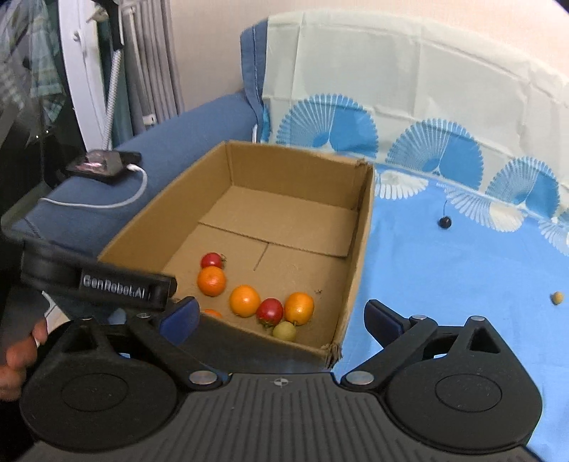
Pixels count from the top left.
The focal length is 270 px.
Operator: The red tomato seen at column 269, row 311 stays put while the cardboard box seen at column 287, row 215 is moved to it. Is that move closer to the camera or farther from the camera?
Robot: closer
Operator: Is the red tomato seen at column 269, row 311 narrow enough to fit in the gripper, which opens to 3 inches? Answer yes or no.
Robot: yes
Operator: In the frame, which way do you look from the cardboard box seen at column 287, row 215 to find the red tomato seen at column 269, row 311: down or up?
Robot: down
